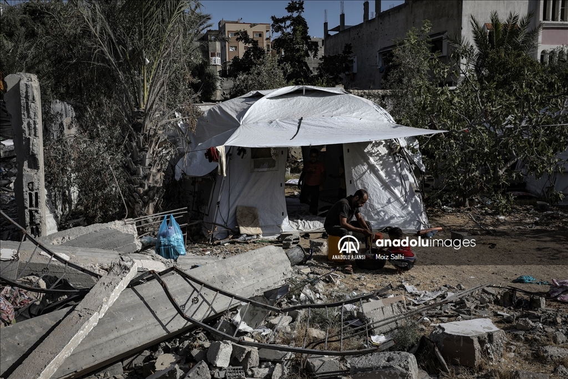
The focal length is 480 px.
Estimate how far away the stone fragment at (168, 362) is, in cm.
445.7
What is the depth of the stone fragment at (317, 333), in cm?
491.0
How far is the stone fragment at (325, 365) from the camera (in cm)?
425.8
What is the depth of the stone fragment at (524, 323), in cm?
499.6
